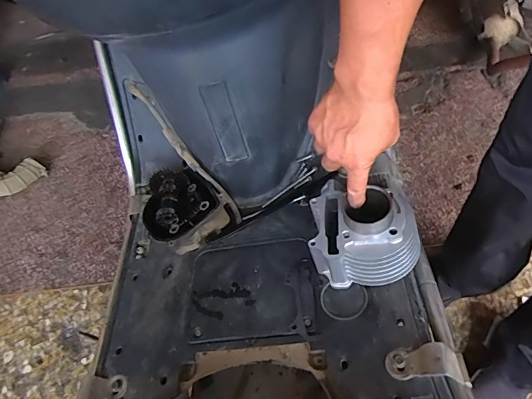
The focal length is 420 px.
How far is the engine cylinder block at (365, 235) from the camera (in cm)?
51.5
